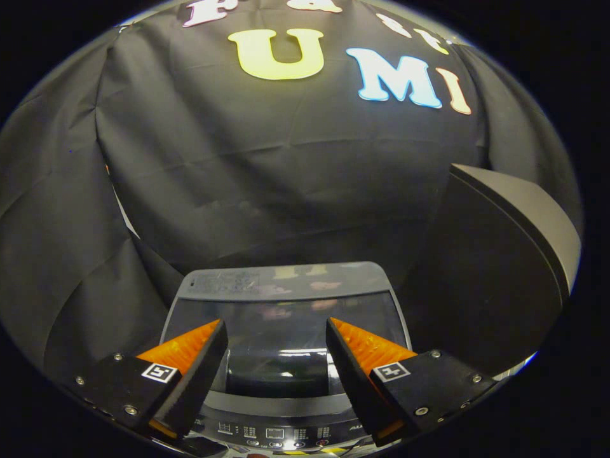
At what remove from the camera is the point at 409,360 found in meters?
0.071

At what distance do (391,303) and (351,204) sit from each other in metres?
0.504

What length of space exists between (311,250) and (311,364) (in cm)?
59.1

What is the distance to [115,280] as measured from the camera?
41.0 cm

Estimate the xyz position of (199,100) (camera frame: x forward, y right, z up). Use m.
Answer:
(0.448, -0.295, 0.450)

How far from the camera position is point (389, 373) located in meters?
0.064

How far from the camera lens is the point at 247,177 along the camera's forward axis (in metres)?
0.621

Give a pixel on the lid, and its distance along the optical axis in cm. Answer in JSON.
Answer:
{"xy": [283, 312], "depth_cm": 29.5}

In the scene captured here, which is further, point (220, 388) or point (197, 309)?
point (197, 309)

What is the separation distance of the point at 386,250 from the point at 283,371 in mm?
779

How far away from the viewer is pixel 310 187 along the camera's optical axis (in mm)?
686

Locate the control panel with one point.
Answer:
(276,432)

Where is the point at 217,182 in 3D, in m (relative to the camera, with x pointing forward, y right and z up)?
(0.595, -0.268, 0.171)

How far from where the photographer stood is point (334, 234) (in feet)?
2.598

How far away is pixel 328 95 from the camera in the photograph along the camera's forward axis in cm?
54.6

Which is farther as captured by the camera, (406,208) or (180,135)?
(406,208)

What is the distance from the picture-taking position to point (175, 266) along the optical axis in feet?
2.170

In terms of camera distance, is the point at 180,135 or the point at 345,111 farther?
the point at 345,111

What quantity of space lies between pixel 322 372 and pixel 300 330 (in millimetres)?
82
